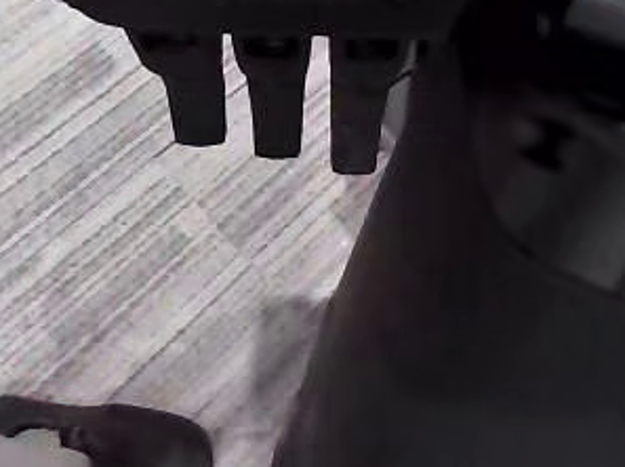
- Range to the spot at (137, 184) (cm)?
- Its depth is about 59.7 centimeters.
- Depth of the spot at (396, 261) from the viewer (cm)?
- Maybe 7.1 centimeters.
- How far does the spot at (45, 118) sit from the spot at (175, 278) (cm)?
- ~18.7 centimeters
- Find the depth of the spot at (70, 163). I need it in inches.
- 23.1 inches from the camera.
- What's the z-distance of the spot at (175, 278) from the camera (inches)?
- Approximately 23.6 inches.
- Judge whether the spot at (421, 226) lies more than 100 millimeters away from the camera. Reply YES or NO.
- NO
